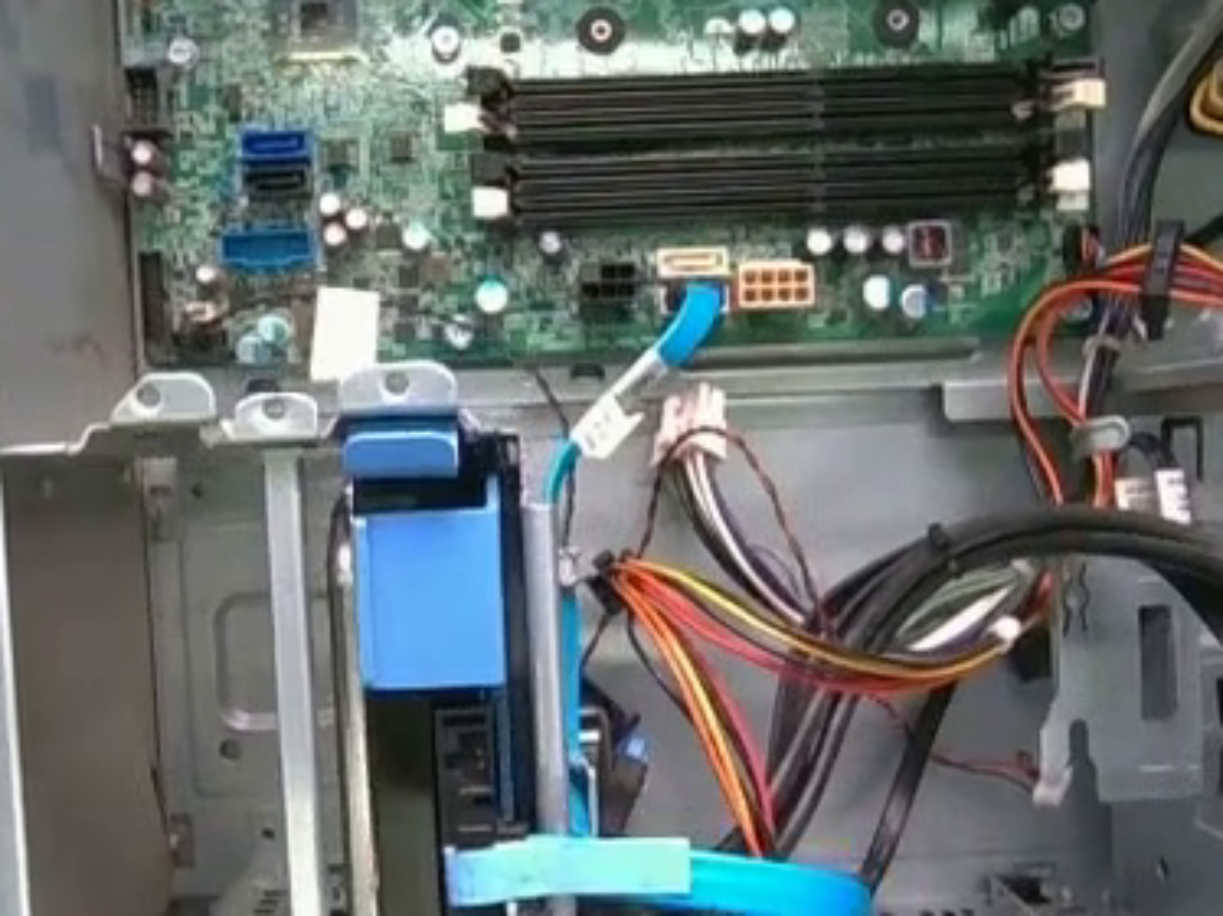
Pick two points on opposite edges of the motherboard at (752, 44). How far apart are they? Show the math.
Real span ~ 24.7 cm
Opposite edges: (125, 44), (1093, 44)
Apparent span = 1093 - 125 = 968 px
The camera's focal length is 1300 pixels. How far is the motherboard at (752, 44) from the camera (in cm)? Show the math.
Depth = focal length * real span / apparent span = 1300 * 24.7 / 968 = 33.2 cm
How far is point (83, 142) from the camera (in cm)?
29.7
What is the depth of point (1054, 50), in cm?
32.9
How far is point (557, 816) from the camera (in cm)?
20.3
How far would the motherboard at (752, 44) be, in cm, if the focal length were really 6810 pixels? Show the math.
Depth = focal length * real span / apparent span = 6810 * 24.7 / 968 = 173.8 cm
